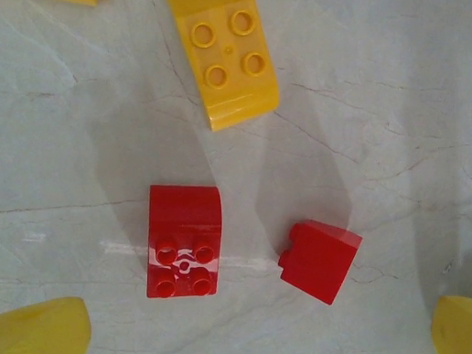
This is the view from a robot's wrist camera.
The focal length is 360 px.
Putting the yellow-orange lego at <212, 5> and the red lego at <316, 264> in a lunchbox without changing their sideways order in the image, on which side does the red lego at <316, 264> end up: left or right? Right.
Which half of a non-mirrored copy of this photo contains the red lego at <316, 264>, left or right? Right.
